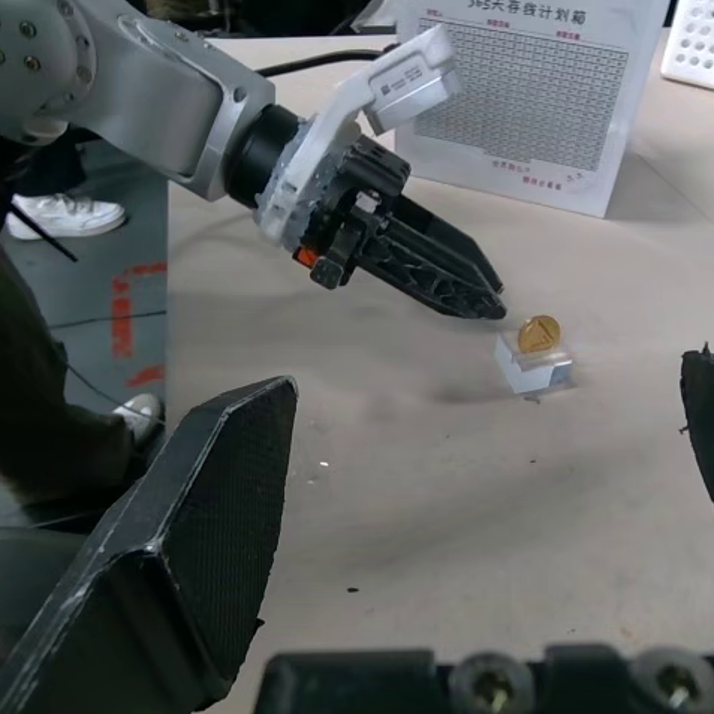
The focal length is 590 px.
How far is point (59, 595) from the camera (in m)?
0.055
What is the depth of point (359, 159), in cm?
25.2
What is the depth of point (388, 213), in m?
0.257
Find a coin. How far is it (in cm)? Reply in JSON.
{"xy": [542, 331], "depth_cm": 28.7}
